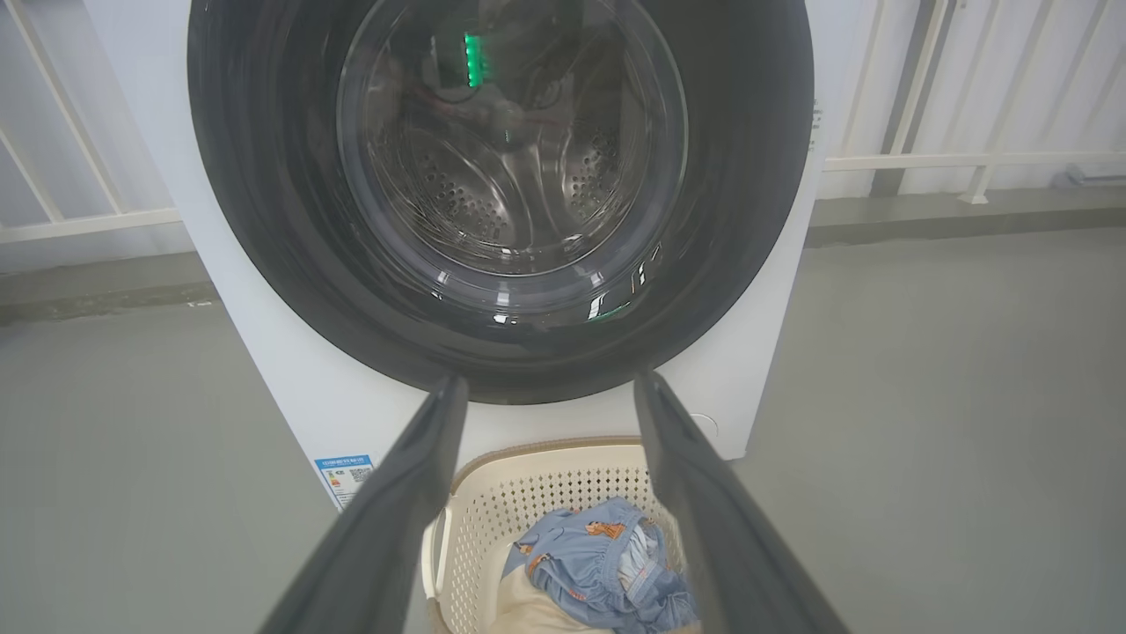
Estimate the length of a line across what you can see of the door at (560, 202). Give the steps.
Physical size ≈ 46.4 cm
Edges: (218, 202), (791, 202)
Size in the image = 791 - 218 = 573 px
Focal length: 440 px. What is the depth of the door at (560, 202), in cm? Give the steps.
Distance = focal length · physical size / size in the image = 440 · 46.4 / 573 = 35.6 cm
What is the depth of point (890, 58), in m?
1.16
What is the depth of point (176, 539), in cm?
56.2
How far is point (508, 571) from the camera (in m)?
0.49
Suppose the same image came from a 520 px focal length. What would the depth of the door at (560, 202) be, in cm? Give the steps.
Distance = focal length · physical size / size in the image = 520 · 46.4 / 573 = 42.1 cm
